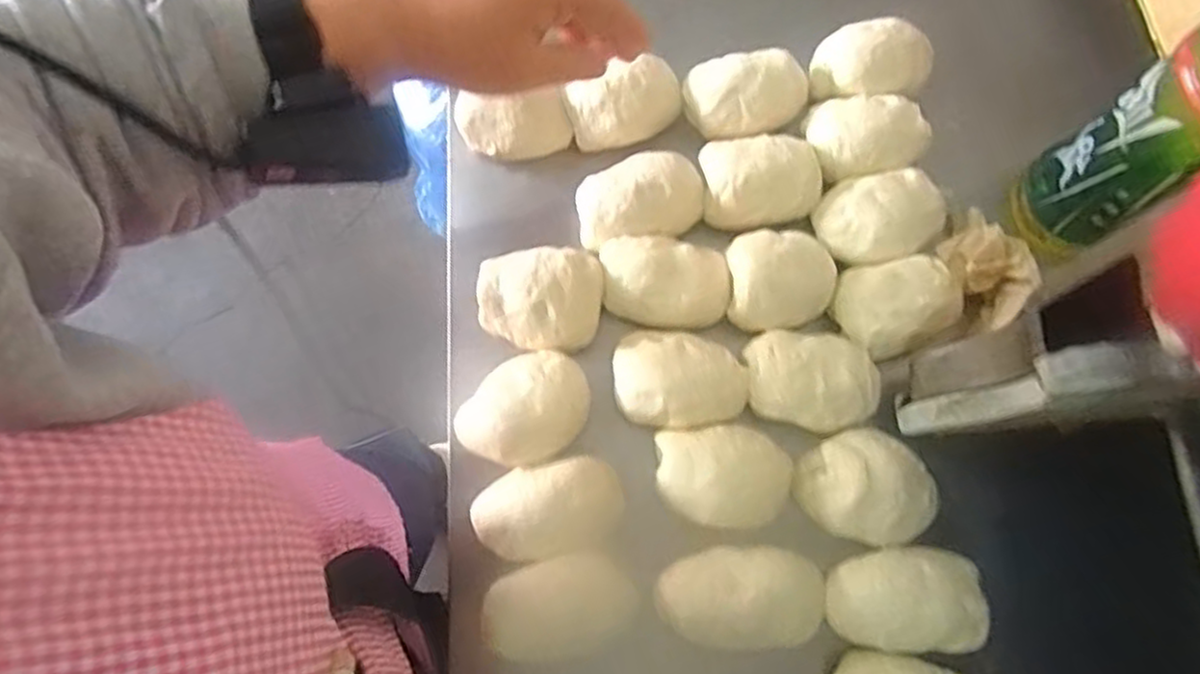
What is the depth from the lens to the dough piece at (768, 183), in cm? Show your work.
Opposite edges: (705, 183), (823, 183)
True span across the view ≈ 7.5 cm
Span in pixels = 823 - 705 = 118 px
Focal length ≈ 740 px
Depth = focal length * true span / span in pixels = 740 * 7.5 / 118 = 47.0 cm
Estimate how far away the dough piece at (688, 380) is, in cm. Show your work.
Opposite edges: (613, 380), (747, 380)
True span across the view ≈ 8.1 cm
Span in pixels = 747 - 613 = 134 px
Depth = focal length * true span / span in pixels = 740 * 8.1 / 134 = 44.7 cm
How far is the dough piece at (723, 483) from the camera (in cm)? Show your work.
Opposite edges: (655, 476), (792, 476)
True span across the view ≈ 7.8 cm
Span in pixels = 792 - 655 = 137 px
Depth = focal length * true span / span in pixels = 740 * 7.8 / 137 = 42.1 cm
